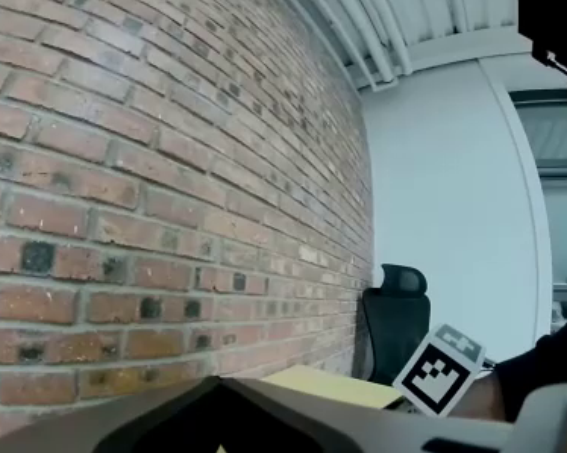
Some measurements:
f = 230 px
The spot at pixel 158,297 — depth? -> Roughly 31.5 centimeters.
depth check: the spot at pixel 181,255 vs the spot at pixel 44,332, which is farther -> The spot at pixel 181,255 is further.
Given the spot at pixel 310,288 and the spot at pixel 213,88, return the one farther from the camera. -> The spot at pixel 310,288 is further.
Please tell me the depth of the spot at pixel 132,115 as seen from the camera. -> The depth is 31.7 centimeters.
